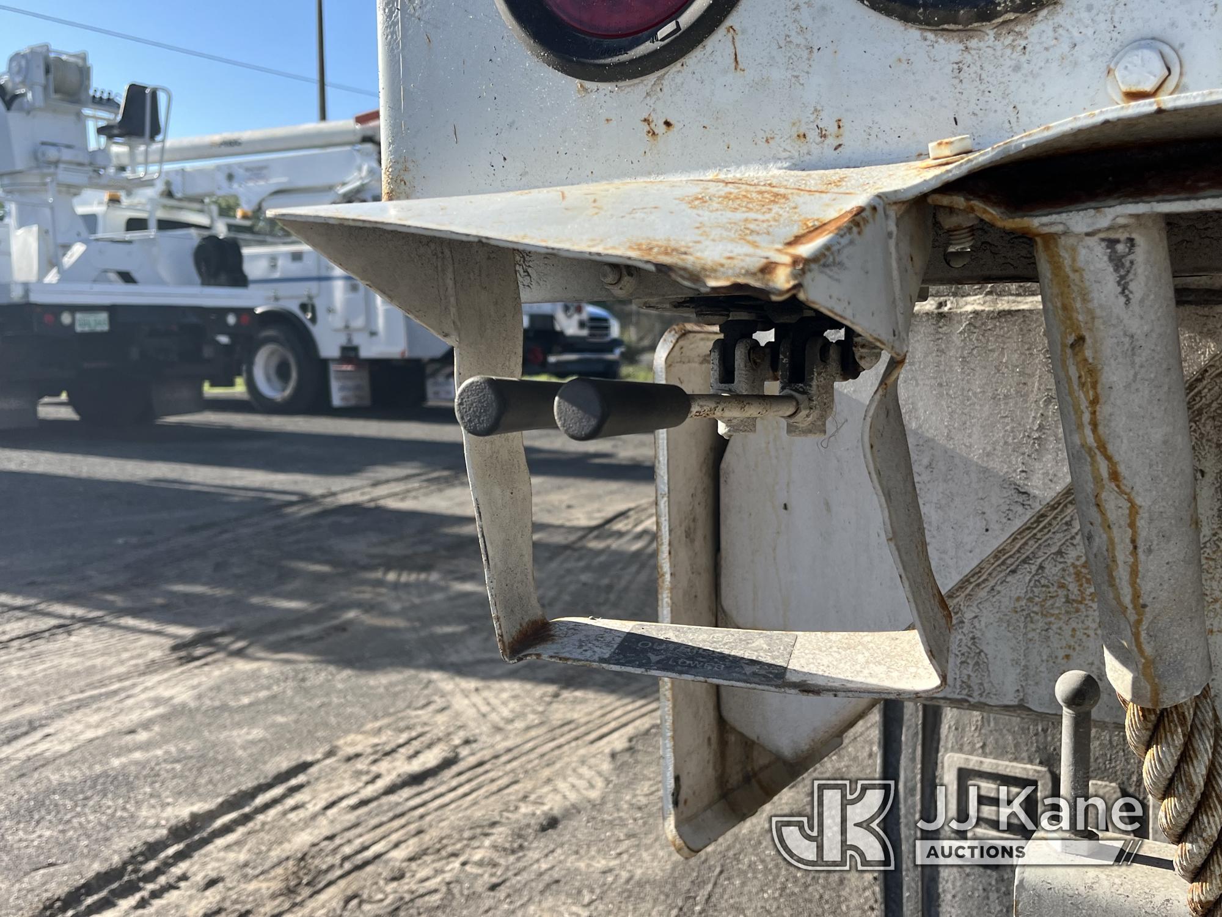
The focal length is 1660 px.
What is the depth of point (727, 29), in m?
1.065
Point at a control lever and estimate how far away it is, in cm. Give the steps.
Pixel: (650, 407)
Edge pixels: (555, 409), (797, 405)
Apparent span = √((797 - 555)² + (409 - 405)²) = 242 px
Actual span ≈ 14.0 cm
Distance from the camera = focal length · actual span / apparent span = 1660 · 14.0 / 242 = 96.0 cm
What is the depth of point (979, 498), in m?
1.237
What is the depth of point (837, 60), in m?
1.036
